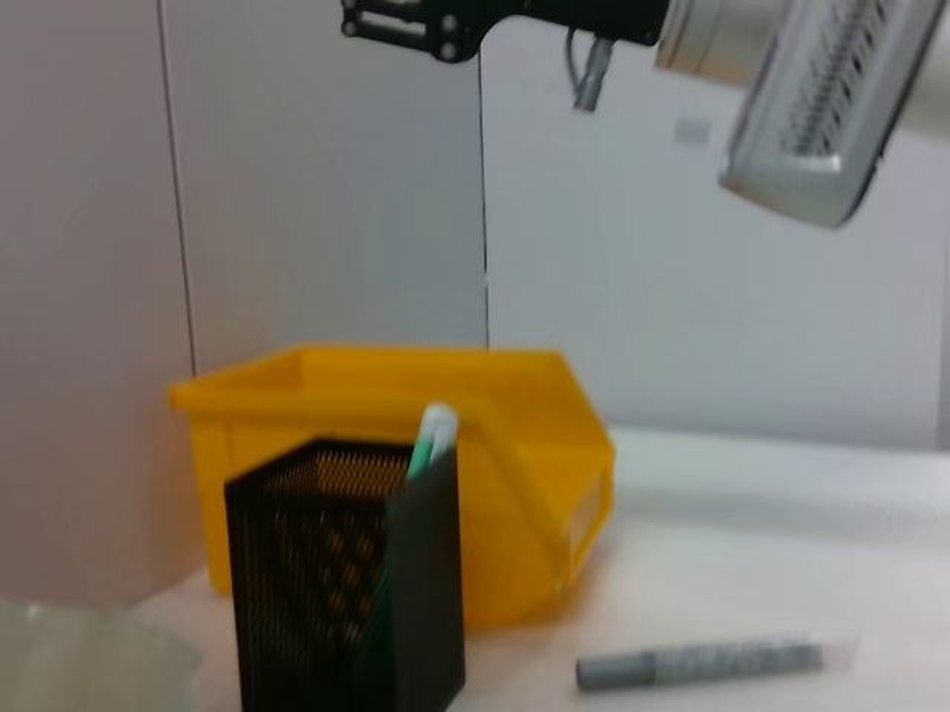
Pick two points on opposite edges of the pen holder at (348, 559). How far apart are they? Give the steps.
True span ≈ 9.8 cm
Edges: (233, 581), (460, 573)
Span in the image = √((460 - 233)² + (581 - 573)²) = 227 px
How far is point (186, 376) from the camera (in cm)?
54.4
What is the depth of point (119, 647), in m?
0.36
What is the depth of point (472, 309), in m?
0.88
